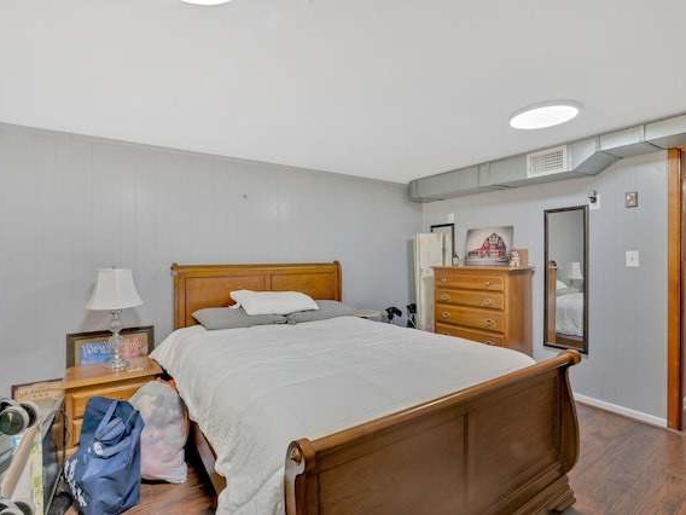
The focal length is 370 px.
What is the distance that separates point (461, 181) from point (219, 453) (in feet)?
11.0

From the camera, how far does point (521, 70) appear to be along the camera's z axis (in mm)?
1834

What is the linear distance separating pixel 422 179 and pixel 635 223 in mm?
2100

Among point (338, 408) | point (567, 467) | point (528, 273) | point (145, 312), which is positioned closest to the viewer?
point (338, 408)

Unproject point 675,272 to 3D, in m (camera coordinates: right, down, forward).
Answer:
(2.41, 0.11, 2.72)

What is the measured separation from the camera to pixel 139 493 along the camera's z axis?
1988 mm

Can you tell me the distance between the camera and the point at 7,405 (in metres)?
0.77

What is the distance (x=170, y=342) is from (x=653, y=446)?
3.46 m

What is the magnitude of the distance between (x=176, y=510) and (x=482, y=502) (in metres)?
1.52

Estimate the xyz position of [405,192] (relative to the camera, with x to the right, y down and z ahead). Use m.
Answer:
(0.79, -0.82, 4.68)

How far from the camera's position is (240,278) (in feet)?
11.1

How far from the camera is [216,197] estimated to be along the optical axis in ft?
10.9

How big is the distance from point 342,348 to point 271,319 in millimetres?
980

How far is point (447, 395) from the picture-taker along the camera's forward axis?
1.41 metres

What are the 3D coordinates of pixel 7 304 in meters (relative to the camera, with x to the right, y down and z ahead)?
(-2.29, 0.32, 2.46)

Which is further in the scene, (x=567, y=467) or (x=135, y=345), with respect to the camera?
(x=135, y=345)

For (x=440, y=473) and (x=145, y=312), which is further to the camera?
(x=145, y=312)

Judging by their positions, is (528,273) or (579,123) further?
(528,273)

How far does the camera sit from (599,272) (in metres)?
3.18

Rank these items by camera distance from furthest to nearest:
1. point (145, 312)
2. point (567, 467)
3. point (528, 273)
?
point (528, 273), point (145, 312), point (567, 467)

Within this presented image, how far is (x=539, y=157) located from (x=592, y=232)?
31.2 inches

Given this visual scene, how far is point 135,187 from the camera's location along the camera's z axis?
2.93 m

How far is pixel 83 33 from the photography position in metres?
1.47
